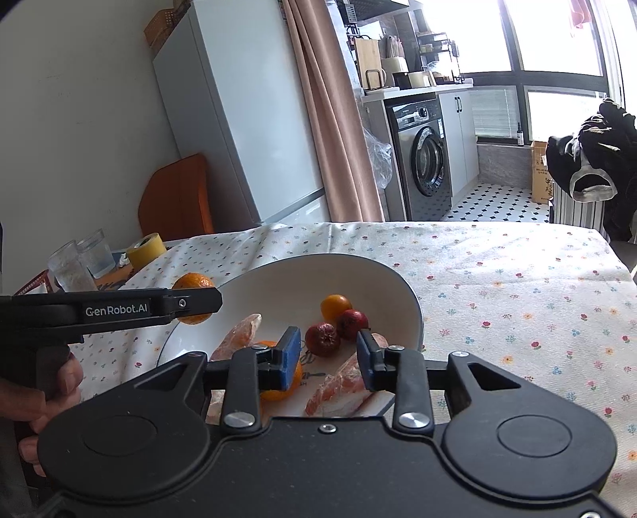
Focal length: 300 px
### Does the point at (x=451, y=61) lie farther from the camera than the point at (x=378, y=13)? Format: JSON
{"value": true}

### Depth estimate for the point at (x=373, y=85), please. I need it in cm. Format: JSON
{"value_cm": 141}

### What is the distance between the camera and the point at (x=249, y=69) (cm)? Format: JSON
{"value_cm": 84}

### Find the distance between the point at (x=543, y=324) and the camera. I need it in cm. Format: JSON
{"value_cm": 18}

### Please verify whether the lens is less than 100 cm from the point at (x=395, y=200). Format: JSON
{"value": false}

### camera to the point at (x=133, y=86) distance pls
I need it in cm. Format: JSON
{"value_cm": 96}

